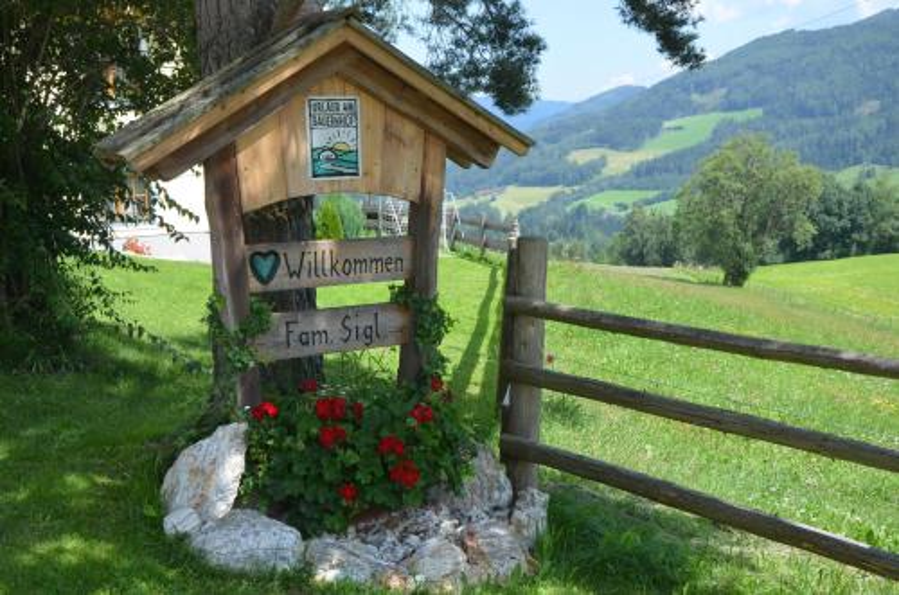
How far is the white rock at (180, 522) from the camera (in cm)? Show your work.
Endpoints: (162, 522), (203, 522)
Physical span ≈ 21.8 cm
Span in pixels = 203 − 162 = 41 px
Focal length ≈ 910 px
Distance from the camera = focal length × physical span ÷ span in pixels = 910 × 21.8 ÷ 41 = 483.9 cm
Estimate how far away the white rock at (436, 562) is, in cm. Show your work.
Endpoints: (406, 565), (466, 565)
Physical span ≈ 31.2 cm
Span in pixels = 466 − 406 = 60 px
Distance from the camera = focal length × physical span ÷ span in pixels = 910 × 31.2 ÷ 60 = 473.2 cm
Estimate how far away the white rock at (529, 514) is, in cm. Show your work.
Endpoints: (530, 487), (526, 548)
Physical span ≈ 36.0 cm
Span in pixels = √((530 − 526)² + (548 − 487)²) = 61 px
Distance from the camera = focal length × physical span ÷ span in pixels = 910 × 36.0 ÷ 61 = 537.0 cm
